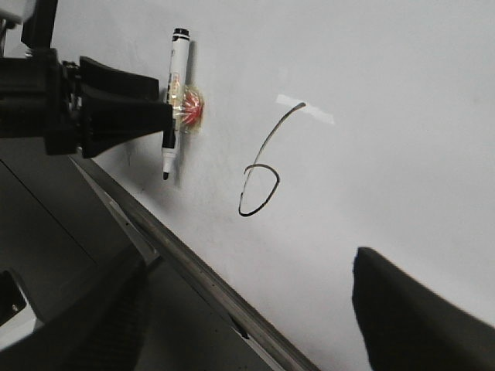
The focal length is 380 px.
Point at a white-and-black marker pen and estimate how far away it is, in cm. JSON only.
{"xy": [179, 56], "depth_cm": 34.3}
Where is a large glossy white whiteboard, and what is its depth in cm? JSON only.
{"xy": [384, 164], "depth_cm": 23.7}
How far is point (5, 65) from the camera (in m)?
0.256
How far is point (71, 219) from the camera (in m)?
1.327
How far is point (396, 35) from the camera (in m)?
0.231
